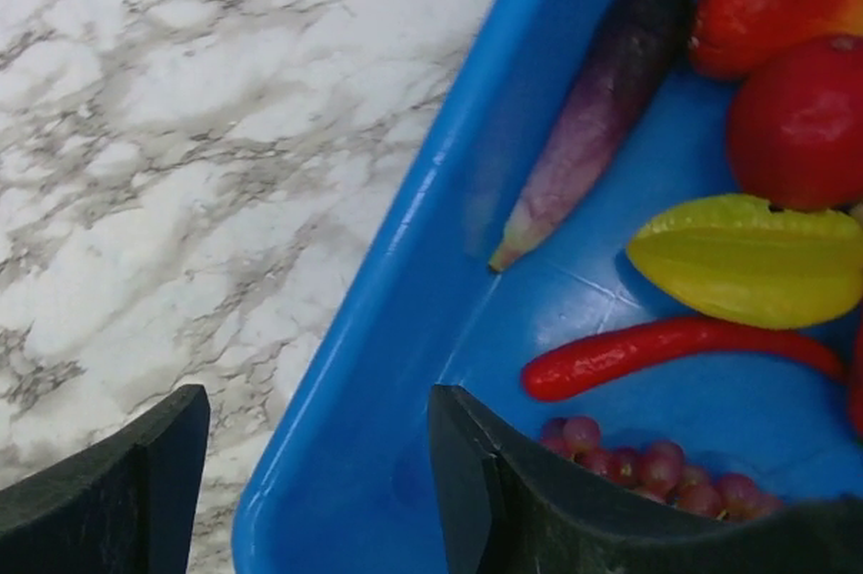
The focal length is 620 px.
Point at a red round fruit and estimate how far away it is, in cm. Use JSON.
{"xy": [833, 106], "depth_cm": 24.8}
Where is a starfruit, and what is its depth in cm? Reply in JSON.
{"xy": [760, 266], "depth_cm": 27.5}
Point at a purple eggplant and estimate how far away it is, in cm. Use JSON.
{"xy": [639, 42], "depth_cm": 29.7}
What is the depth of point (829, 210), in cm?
27.1
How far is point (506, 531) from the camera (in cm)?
8.6
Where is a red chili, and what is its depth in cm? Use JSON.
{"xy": [606, 356], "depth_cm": 30.7}
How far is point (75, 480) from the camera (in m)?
0.088
